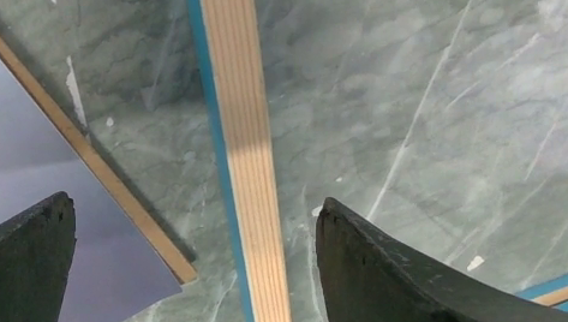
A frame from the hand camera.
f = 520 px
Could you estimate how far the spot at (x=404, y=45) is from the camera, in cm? 19.4 cm
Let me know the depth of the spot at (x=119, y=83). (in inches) 6.3 in
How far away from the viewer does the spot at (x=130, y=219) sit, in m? 0.181 m
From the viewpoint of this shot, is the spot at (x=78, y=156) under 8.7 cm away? no
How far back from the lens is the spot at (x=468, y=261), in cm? 28.0 cm
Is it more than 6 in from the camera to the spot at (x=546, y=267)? yes
